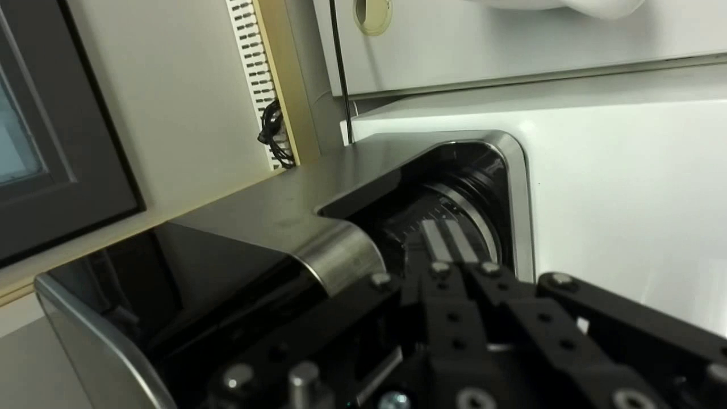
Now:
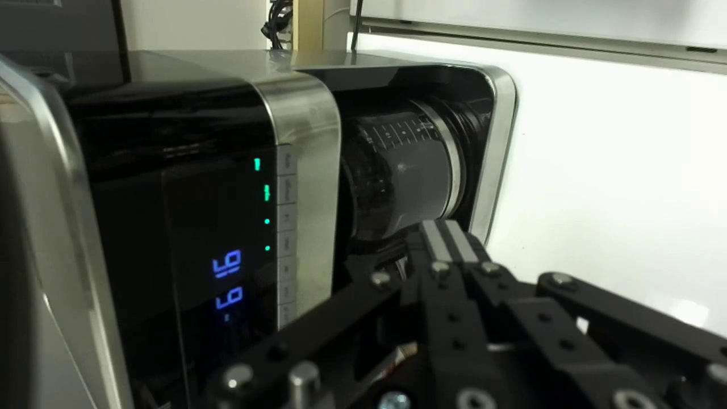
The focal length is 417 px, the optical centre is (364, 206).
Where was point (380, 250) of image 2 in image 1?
hidden
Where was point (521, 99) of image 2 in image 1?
[528, 151]
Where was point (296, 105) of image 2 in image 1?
[335, 256]
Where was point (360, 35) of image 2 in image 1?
[353, 123]
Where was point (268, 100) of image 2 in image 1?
[309, 262]
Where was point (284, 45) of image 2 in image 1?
[281, 145]
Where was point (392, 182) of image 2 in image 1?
hidden
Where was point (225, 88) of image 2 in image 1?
[270, 267]
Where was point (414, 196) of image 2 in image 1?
hidden
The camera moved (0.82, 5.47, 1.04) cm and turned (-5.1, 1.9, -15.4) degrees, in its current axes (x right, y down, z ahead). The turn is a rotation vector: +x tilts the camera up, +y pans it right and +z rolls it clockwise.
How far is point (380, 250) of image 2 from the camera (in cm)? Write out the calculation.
Same point in image 1: hidden, so can't triangulate
Depth ≈ 34.9 cm
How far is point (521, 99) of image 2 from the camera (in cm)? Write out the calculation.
Same point in image 1: (528, 151)
Lens distortion: small
Corrected for the turn = (528, 151) rotated by (5.1, -1.9, 15.4) degrees = (528, 158)
Disparity in y = 158 - 99 = 59 px
Pixels from centre = 158 - 206 = -48 px
Depth = (focal length × move down - pixels from centre × move ahead) / disparity = (417 × 5.47 - (-48) × 1.04) / 59 = (2280.99 - (-49.92)) / 59 = 2330.91 / 59 = 39.5 cm
